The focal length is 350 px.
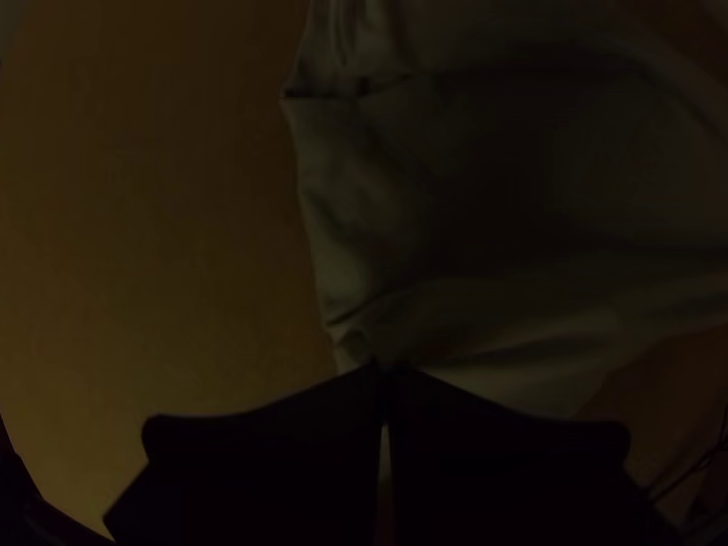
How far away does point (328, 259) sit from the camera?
0.521 feet

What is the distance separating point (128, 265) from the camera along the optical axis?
164 millimetres

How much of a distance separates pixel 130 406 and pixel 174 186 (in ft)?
0.44

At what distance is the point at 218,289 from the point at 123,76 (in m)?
0.15

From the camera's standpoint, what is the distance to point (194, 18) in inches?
6.27

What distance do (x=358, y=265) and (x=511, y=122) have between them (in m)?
0.11

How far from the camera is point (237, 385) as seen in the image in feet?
0.58

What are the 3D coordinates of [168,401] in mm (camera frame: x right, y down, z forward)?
(-115, 74, 171)

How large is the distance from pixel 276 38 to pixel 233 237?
0.12 metres

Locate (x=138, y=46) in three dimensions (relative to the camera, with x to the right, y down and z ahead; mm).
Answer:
(-150, -147, 155)

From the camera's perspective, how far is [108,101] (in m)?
0.15

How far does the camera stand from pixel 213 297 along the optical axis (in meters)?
0.17

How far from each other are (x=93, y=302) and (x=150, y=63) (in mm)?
150

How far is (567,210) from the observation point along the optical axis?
6.57 inches

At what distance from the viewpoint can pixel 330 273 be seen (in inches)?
6.30

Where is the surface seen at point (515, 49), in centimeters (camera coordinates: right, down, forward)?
(8.1, -12.5, 15.1)

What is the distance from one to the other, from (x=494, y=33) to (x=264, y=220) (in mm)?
161

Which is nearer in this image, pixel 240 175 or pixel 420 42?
pixel 420 42

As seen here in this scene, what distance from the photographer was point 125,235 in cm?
16.3
